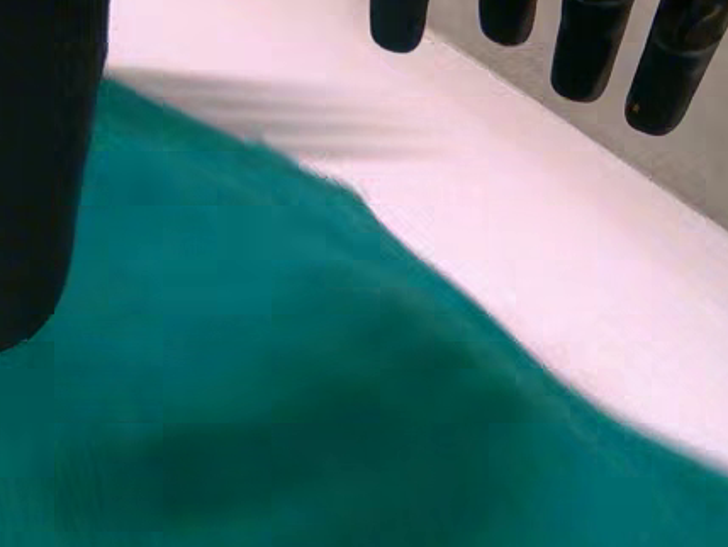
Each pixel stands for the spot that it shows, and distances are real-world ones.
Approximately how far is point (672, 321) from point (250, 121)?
0.28 meters

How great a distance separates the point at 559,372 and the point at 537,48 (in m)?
0.50

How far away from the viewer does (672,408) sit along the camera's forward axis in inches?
12.30

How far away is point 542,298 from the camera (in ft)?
1.16

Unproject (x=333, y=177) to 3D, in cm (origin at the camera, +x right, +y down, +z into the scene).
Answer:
(-1.7, -5.4, 37.7)

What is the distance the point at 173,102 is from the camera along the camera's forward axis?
0.38 meters

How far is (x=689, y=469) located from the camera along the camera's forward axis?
10.93 inches

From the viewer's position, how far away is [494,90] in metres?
0.68

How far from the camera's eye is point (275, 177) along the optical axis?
0.35 m

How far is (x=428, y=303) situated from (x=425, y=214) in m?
0.09

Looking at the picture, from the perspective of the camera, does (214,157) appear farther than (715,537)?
Yes

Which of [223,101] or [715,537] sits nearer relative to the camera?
[715,537]

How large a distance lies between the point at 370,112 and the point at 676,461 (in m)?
0.31

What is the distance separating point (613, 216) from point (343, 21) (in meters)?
0.35

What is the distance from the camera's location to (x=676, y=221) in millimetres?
550

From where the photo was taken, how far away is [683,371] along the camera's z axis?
13.58 inches

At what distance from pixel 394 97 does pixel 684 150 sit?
0.906 ft

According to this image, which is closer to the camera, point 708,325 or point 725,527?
point 725,527

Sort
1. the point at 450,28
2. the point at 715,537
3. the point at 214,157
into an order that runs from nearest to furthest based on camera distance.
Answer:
the point at 715,537
the point at 214,157
the point at 450,28

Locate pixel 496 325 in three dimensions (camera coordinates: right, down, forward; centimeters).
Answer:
(6.2, 2.4, 31.3)

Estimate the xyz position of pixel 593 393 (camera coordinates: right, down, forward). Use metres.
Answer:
(0.103, 0.054, 0.299)

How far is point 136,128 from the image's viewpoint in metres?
0.34

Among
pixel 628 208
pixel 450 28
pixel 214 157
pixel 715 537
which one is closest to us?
pixel 715 537
